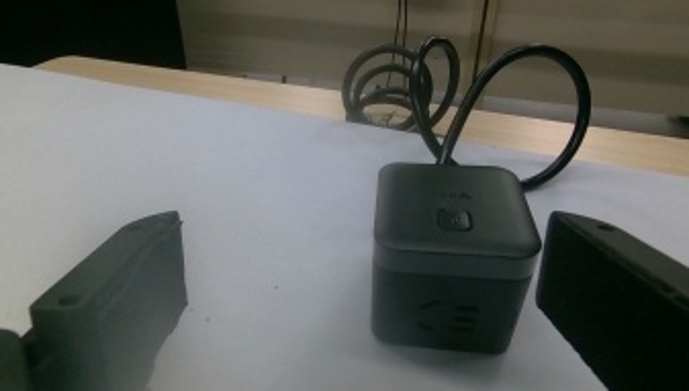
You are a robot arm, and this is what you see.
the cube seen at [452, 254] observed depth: 15.8 centimetres.
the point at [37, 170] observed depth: 31.5 centimetres.
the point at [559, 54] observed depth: 27.0 centimetres.
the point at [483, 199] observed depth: 18.0 centimetres.
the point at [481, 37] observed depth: 132.2 centimetres.
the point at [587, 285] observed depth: 8.5 centimetres.
